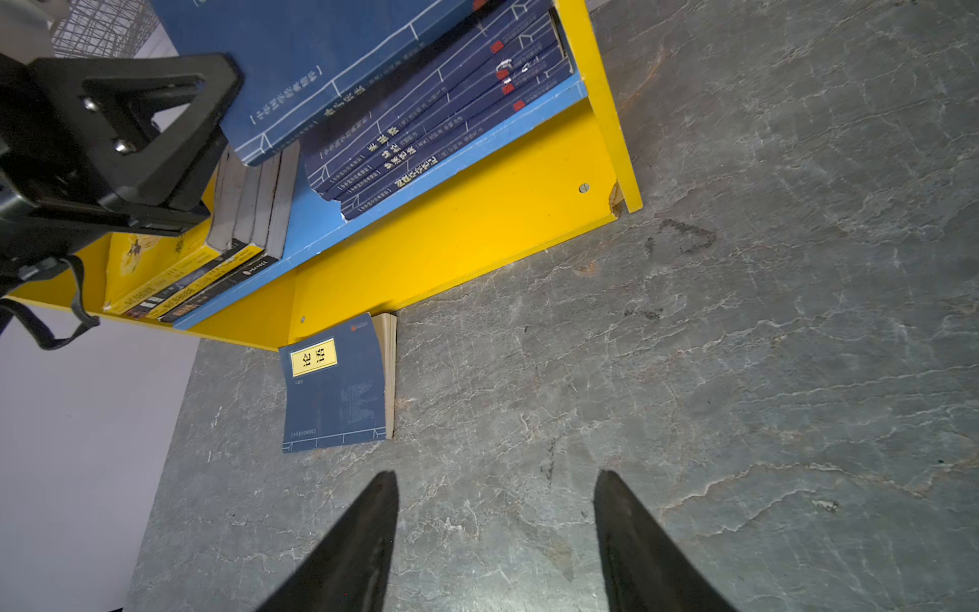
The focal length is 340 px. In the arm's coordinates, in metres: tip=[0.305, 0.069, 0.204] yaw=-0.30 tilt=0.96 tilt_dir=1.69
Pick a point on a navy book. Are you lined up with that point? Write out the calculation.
Navy book: pixel (338, 385)
Going straight down, the gripper lands at: (627, 464)
Error right in the picture ≈ -0.318 m
Error up in the picture ≈ 0.070 m
Picture right, in the arm's axes = (cos(yaw), sin(yaw)) = (cos(-0.30), sin(-0.30)) = (0.955, -0.296)
Picture up, in the arm's axes = (-sin(yaw), cos(yaw)) = (0.296, 0.955)
Move = error right * picture right + error up * picture up = -0.318 * (0.955, -0.296) + 0.070 * (0.296, 0.955) = (-0.283, 0.161) m
Target = tip + move = (0.305, 0.069) + (-0.283, 0.161) = (0.022, 0.230) m
Distance to move = sqrt((-0.283)^2 + 0.161^2) = 0.326 m
Lined up (within 0.02 m)? 0.326 >= 0.02, so no
